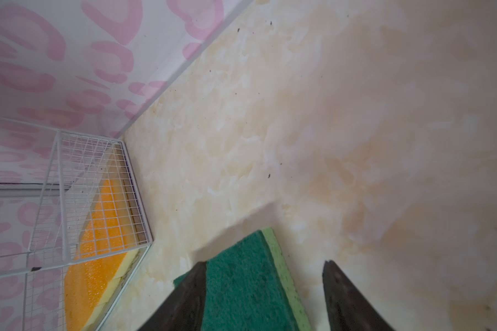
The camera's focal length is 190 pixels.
If the jaws kept going straight ahead, would they pass within 0.028 metres of the green sponge at pixel (252,299)? Write 1 for yes and 0 for no.
Answer: 0
What's the camera depth reading for the green sponge at pixel (252,299), in m? Tell me briefly.
Answer: 0.12 metres or so.
